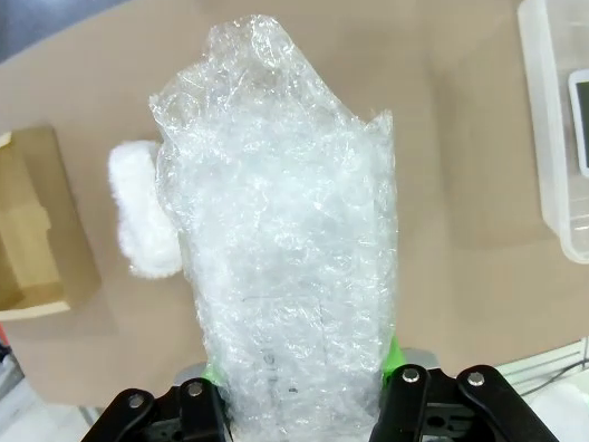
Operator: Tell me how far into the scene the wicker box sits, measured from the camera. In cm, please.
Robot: No wicker box in view, so I can't say.
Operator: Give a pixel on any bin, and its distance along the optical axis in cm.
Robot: (543, 111), 38.6 cm
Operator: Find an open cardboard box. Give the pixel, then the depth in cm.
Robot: (8, 228), 54.2 cm
